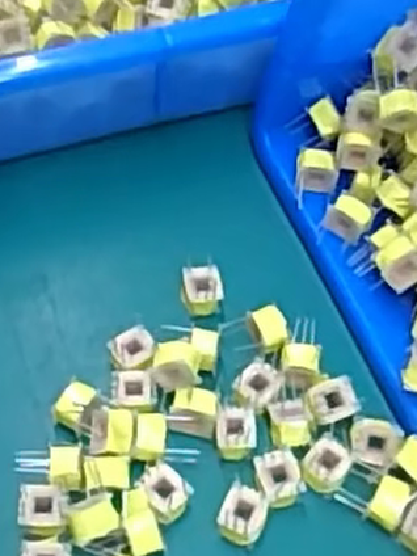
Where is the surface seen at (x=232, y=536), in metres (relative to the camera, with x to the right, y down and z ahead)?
(0.007, 0.085, 0.317)

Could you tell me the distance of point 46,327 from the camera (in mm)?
363

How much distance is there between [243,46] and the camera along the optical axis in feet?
1.24

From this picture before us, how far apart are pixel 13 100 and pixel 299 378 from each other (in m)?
0.15

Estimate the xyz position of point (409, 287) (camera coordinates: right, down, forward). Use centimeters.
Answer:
(7.2, 0.3, 34.9)

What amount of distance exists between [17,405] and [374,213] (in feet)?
0.51

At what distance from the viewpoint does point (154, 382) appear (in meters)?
0.34

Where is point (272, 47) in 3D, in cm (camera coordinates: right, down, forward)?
(2.6, -9.3, 38.0)

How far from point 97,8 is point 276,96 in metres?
0.08

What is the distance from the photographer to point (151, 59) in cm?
36.9

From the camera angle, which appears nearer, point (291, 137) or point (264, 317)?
point (264, 317)

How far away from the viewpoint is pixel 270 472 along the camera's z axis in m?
0.33

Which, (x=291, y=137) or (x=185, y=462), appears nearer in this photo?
(x=185, y=462)

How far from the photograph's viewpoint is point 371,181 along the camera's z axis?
0.38 metres

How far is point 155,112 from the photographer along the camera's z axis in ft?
1.34

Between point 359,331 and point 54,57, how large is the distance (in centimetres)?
15.7

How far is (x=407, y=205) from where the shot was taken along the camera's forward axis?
0.36 meters

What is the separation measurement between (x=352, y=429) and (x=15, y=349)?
0.13 m

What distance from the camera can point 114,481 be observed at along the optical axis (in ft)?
1.05

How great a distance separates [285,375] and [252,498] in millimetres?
48
